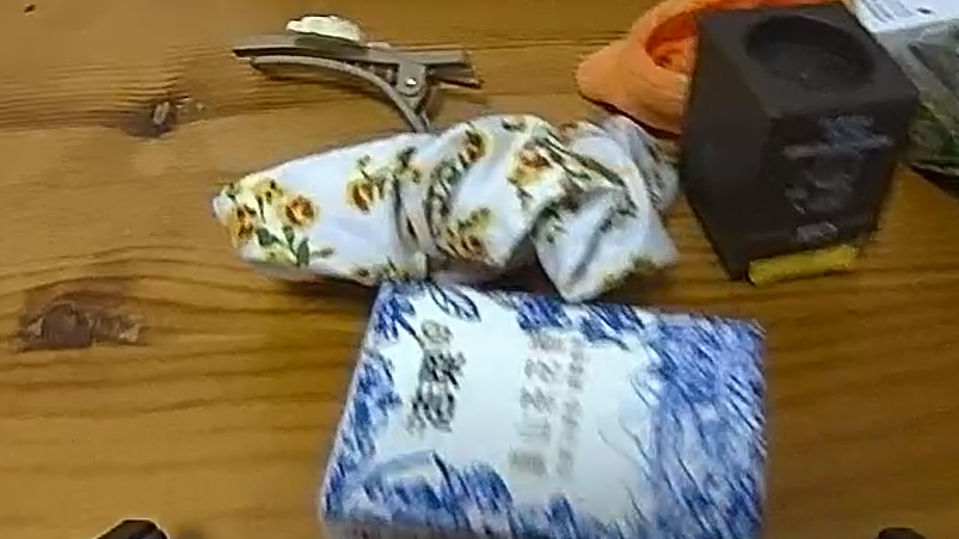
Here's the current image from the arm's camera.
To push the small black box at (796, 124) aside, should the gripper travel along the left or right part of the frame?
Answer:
right
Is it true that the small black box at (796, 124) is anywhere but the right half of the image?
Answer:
no
